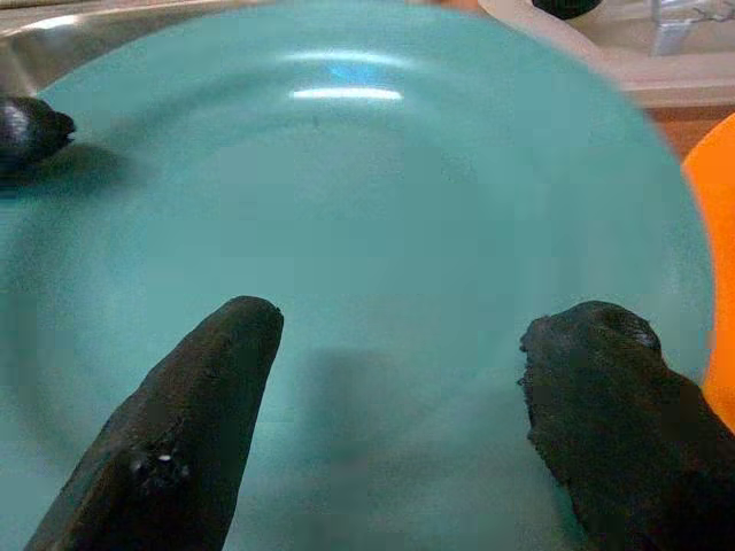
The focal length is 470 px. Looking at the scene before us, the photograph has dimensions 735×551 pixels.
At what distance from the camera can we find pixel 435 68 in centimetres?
19.0

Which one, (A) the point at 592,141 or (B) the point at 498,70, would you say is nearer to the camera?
(A) the point at 592,141

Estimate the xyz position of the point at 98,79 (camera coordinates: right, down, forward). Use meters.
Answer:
(-0.110, -0.078, 0.189)

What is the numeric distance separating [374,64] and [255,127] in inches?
2.29

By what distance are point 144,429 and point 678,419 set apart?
0.239 feet

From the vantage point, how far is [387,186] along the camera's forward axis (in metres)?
0.169

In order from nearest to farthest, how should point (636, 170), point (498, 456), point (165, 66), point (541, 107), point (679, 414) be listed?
point (679, 414) → point (498, 456) → point (636, 170) → point (541, 107) → point (165, 66)

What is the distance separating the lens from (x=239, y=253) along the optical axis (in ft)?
0.505

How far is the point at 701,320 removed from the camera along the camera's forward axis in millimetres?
105

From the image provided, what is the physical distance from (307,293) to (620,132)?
112 mm

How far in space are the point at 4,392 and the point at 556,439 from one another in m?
0.128

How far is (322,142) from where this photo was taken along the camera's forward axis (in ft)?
0.615

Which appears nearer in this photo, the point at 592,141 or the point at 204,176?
the point at 592,141

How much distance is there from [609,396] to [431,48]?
0.165 m

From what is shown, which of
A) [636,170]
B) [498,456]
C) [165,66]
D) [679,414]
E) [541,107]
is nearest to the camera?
[679,414]

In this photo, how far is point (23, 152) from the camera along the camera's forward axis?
150 millimetres

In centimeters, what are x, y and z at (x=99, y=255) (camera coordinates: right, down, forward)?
(-9.0, -0.5, 15.5)

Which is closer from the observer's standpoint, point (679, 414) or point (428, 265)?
point (679, 414)

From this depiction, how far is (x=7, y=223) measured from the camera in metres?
0.147

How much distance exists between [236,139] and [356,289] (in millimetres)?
94

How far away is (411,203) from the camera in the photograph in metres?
0.162

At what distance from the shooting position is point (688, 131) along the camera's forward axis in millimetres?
204

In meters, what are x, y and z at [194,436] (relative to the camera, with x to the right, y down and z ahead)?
(-0.023, 0.023, 0.063)
